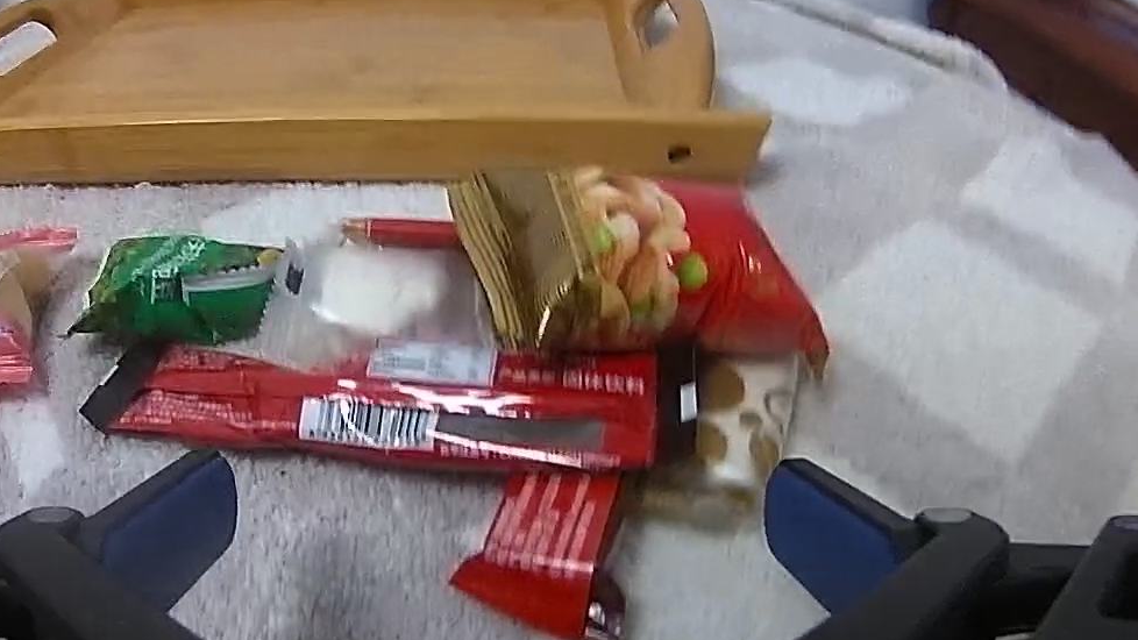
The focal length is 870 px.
the red-gold nut bag at (588, 258) breadth: 4.0 centimeters.
the red-gold nut bag at (588, 258) long side: 7.8 centimeters.
the small red packet at (537, 568) distance to camera: 16.5 centimeters.
farther object (the bamboo tray | the red-gold nut bag at (588, 258)): The bamboo tray.
Distance (the bamboo tray at (388, 75), the red-gold nut bag at (588, 258)): 22.0 centimeters.
